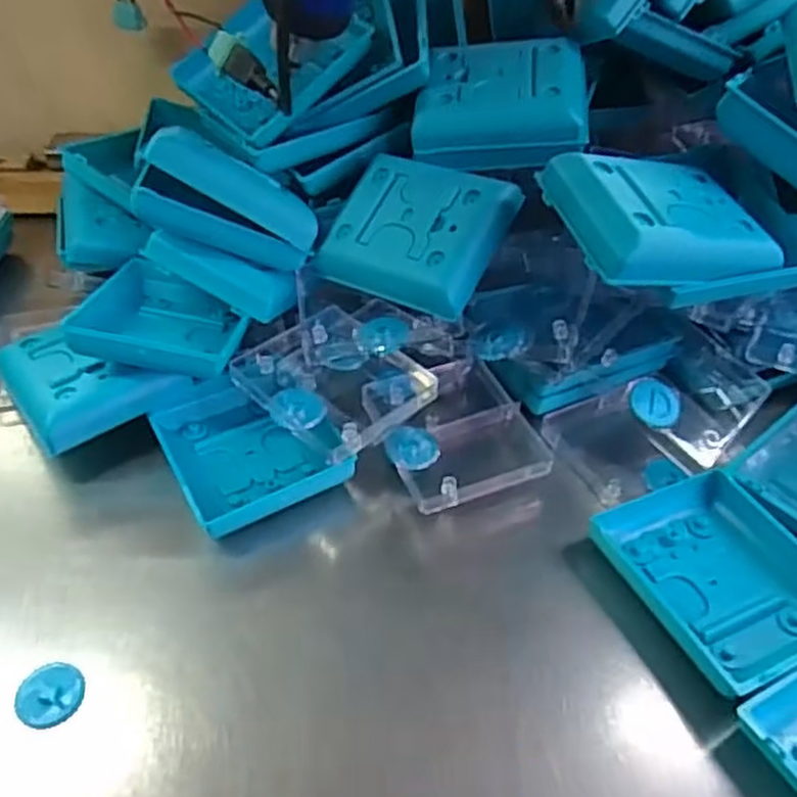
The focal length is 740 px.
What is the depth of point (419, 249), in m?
0.449
